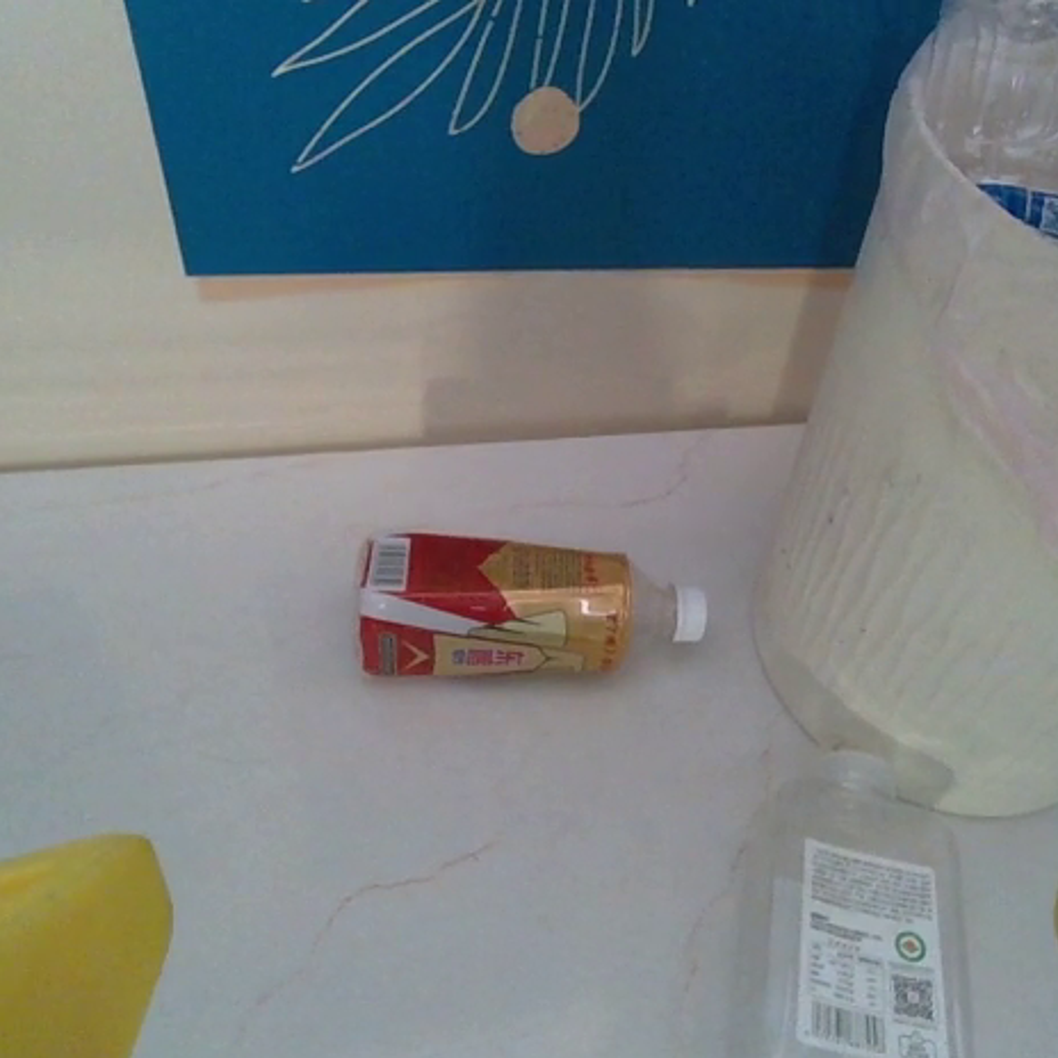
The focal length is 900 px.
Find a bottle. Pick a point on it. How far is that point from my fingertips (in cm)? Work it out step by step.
Where the fingertips would meet: at (613, 879), depth ≈ 9.4 cm
Bottle: at (853, 970), depth ≈ 36.1 cm
Ahead = object depth − fingertip depth = 36.1 − 9.4 = 26.7 cm
Right of the fingertips ≈ 10.2 cm
Down from the fingertips ≈ 13.7 cm
Total distance = √(ahead² + right² + down²) = √(26.7² + 10.2² + 13.7²) = 31.7 cm
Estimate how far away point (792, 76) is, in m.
0.476
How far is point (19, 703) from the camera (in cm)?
43.8
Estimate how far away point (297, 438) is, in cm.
57.7
